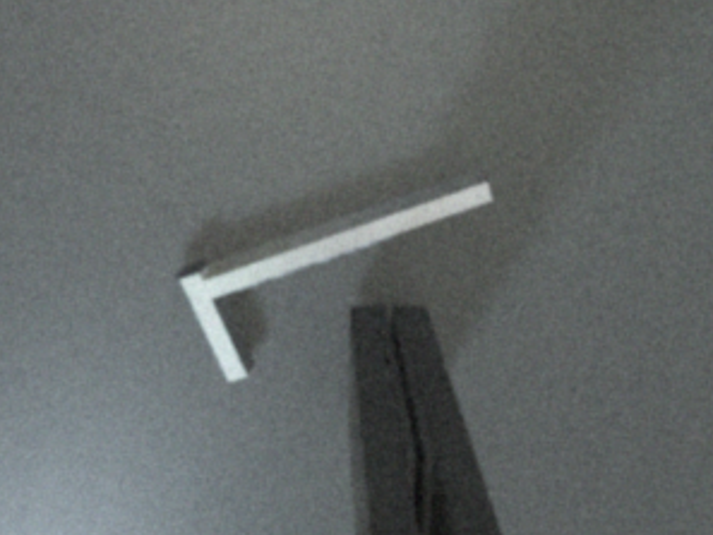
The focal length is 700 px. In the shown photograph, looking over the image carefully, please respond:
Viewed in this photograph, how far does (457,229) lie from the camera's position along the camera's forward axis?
10.2 cm

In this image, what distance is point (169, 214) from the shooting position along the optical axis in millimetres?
97

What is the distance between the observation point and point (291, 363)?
0.11 m

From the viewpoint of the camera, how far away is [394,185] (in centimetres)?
9.9

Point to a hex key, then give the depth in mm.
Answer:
[306,250], 96 mm

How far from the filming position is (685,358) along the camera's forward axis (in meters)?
0.12
